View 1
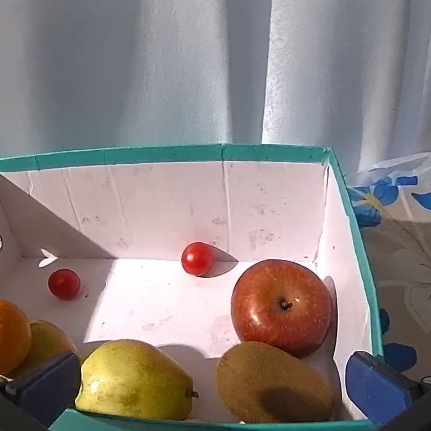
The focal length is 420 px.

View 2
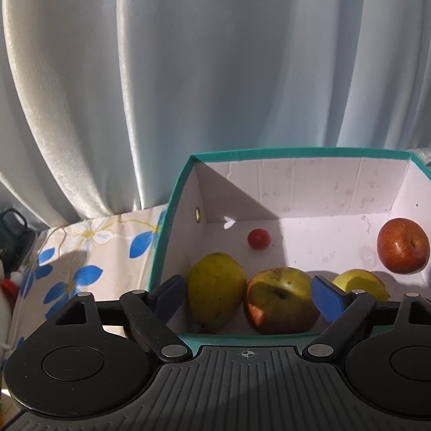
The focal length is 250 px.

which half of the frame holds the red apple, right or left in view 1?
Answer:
right
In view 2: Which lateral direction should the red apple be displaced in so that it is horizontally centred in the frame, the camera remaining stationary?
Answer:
left
